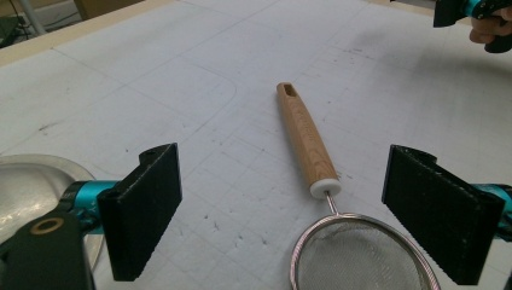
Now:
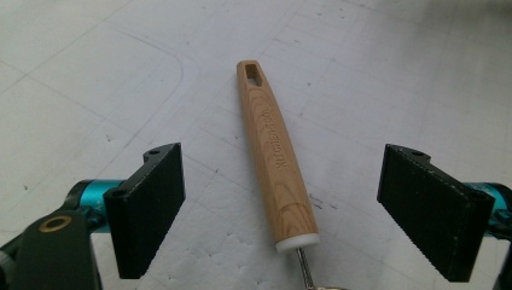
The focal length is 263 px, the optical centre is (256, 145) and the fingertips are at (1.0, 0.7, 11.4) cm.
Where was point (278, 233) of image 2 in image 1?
[312, 178]
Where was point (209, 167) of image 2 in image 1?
[257, 147]
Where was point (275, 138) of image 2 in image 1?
[308, 125]
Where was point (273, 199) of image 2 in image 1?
[308, 159]
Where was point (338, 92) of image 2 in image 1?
[351, 108]
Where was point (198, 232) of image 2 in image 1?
[250, 185]
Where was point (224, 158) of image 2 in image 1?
[268, 142]
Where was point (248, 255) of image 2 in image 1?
[287, 202]
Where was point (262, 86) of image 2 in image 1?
[297, 97]
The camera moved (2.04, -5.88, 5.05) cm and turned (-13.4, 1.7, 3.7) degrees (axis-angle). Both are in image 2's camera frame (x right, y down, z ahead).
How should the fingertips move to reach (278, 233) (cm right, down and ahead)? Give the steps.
In image 1: (312, 178)
Lens distortion: small
Without the rotation = (312, 178) rotated by (13.4, -1.7, -3.7) degrees = (304, 113)
Disparity in y = 113 - 233 = -120 px
Pixels from centre = 113 - 145 = -32 px
Depth = (focal length × move down - pixels from centre × move ahead) / disparity = (263 × (-5.88) - (-32) × 5.05) / (-120) = (-1546.44 - (-161.6)) / (-120) = -1384.84 / (-120) = 11.5 cm
Right of the camera = (x - centre x) × depth / focal length = (278 - 256) × 11.5 / 263 = 1.0 cm
Down from the camera = (y - centre y) × depth / focal length = (233 - 145) × 11.5 / 263 = 3.8 cm
From the fingertips = (right, down, depth) - fingertips = (1.0, 3.8, 11.5) - (1.0, 0.7, 11.4) = (0.0, 3.1, 0.1) cm
Between the fingers? no
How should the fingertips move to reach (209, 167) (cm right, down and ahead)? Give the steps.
In image 1: (257, 147)
Lens distortion: small
Without the rotation = (257, 147) rotated by (13.4, -1.7, -3.7) degrees = (247, 85)
Disparity in y = 85 - 167 = -82 px
Pixels from centre = 85 - 145 = -60 px
Depth = (focal length × move down - pixels from centre × move ahead) / disparity = (263 × (-5.88) - (-60) × 5.05) / (-82) = (-1546.44 - (-303)) / (-82) = -1243.44 / (-82) = 15.2 cm
Right of the camera = (x - centre x) × depth / focal length = (209 - 256) × 15.2 / 263 = -2.7 cm
Down from the camera = (y - centre y) × depth / focal length = (167 - 145) × 15.2 / 263 = 1.3 cm
From the fingertips = (right, down, depth) - fingertips = (-2.7, 1.3, 15.2) - (1.0, 0.7, 11.4) = (-3.7, 0.6, 3.8) cm
Between the fingers? no
